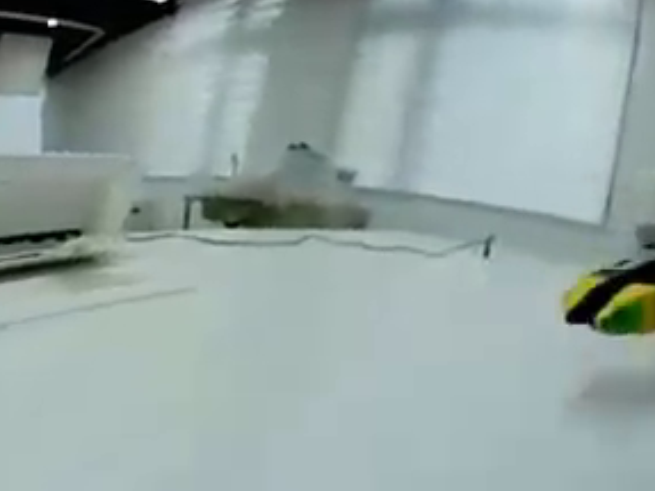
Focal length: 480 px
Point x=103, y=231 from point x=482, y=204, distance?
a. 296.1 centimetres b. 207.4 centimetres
b

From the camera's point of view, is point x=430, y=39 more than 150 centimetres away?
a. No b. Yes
b

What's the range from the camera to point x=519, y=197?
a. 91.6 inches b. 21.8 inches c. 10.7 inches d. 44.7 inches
a

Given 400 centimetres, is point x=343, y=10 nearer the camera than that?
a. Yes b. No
a

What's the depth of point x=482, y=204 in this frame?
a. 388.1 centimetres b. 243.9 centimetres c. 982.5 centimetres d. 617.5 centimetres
b

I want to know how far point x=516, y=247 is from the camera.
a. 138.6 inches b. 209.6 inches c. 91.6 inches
c

